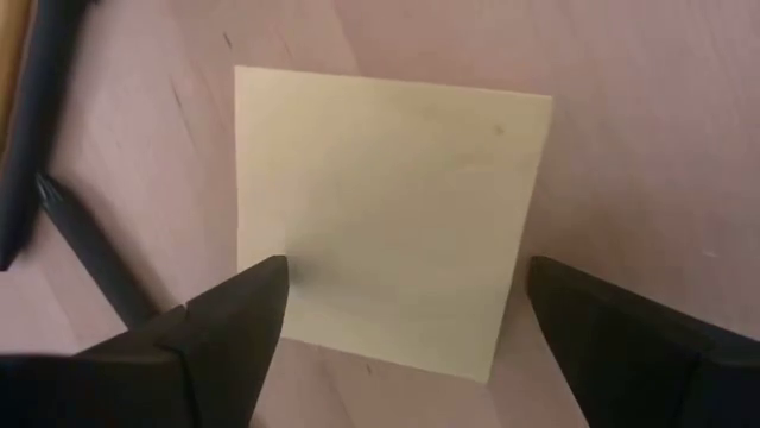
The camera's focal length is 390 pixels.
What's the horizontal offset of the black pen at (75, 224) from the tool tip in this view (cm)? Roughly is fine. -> 11 centimeters to the left
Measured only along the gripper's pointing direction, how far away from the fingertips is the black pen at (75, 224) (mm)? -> about 21 millimeters
